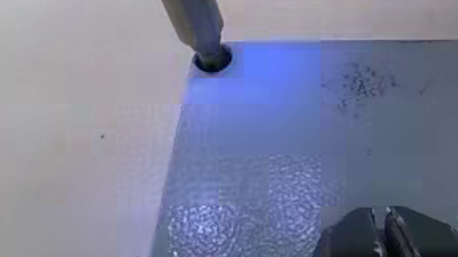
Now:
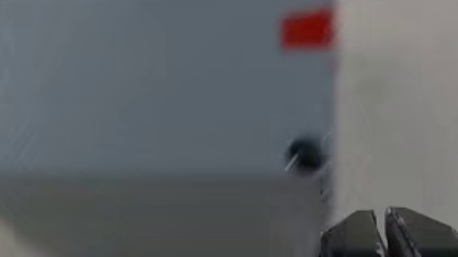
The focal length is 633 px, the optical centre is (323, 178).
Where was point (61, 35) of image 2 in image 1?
[259, 238]
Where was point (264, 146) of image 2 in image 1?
out of view
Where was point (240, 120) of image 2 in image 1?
out of view
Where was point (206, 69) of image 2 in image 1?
out of view
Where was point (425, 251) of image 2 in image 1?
on the gripper
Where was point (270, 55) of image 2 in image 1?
out of view
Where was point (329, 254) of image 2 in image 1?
on the gripper
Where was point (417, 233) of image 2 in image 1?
on the gripper
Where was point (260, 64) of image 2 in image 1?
out of view
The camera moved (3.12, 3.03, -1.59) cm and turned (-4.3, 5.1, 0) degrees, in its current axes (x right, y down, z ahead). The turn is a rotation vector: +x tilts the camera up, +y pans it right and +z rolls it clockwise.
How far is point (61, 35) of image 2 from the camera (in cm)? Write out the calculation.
In image 1: (259, 238)
Lens distortion: small
With the camera's turn undone = (259, 238) rotated by (4.3, -5.1, 0) degrees = (202, 191)
Disparity in y = 191 − 35 = 156 px
Pixels from centre = 191 − 178 = 13 px
Depth = (focal length × move down − pixels from centre × move ahead) ÷ disparity = (633 × 3.03 − 13 × (-1.59)) ÷ 156 = (1917.99 − (-20.67)) ÷ 156 = 1938.66 ÷ 156 = 12.4 cm
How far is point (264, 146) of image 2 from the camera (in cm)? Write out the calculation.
In image 1: out of view, so can't triangulate
Estimated depth ≈ 11.3 cm
